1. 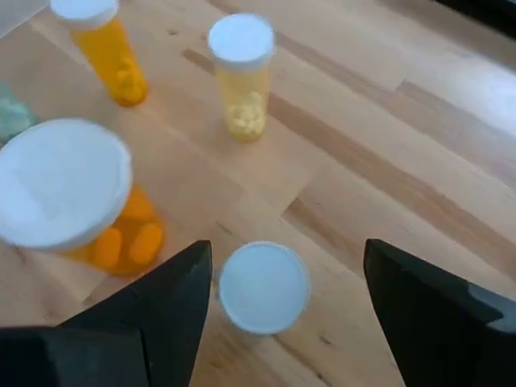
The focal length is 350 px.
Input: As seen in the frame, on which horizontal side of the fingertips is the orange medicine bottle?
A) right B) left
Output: B
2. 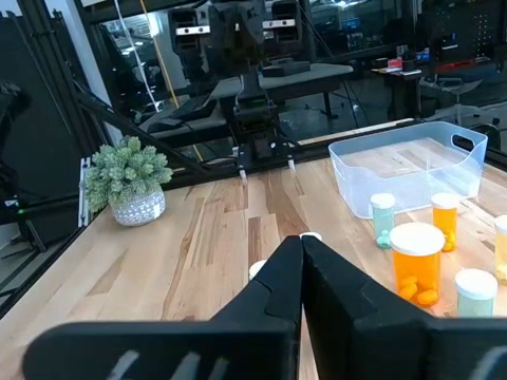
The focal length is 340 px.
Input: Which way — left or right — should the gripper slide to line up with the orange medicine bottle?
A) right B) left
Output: A
